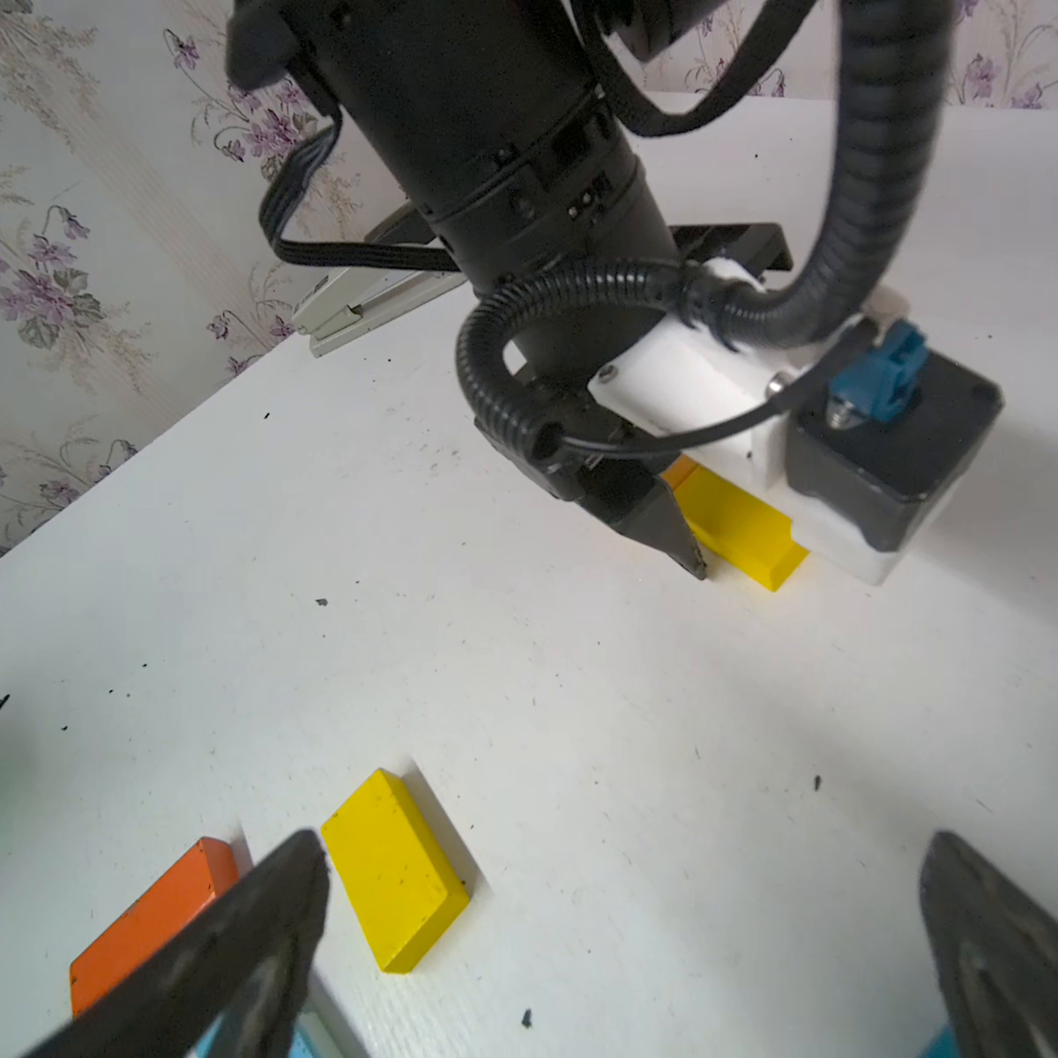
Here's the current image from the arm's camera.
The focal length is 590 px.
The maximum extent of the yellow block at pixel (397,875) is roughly 60 mm.
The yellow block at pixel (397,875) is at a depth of 209 mm.
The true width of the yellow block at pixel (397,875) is 35 mm.
